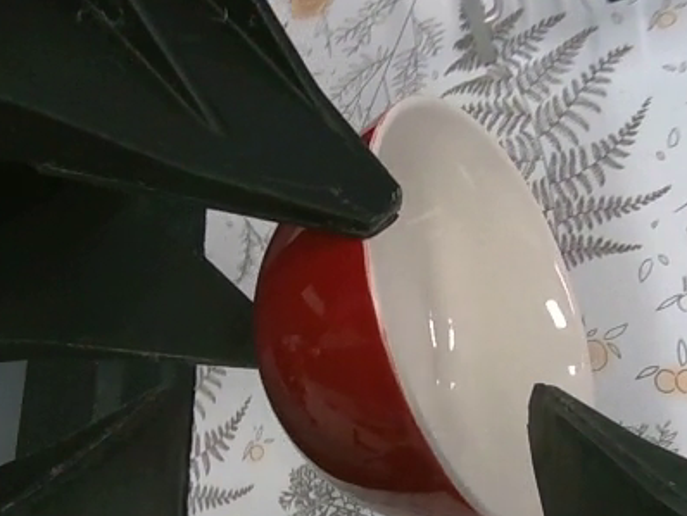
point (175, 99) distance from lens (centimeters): 12.0
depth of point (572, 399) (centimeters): 12.6
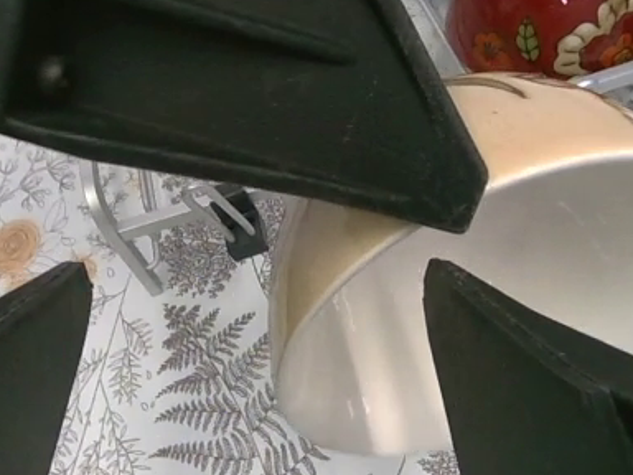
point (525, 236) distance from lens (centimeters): 20.0
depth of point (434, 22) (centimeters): 43.9
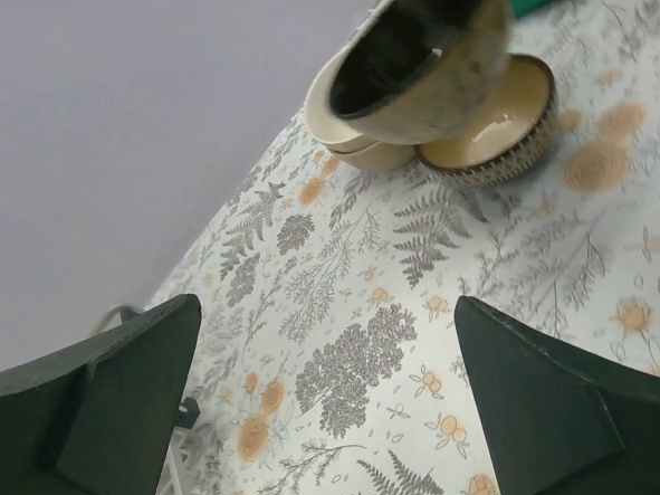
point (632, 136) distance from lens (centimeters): 30.8
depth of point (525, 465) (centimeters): 9.7
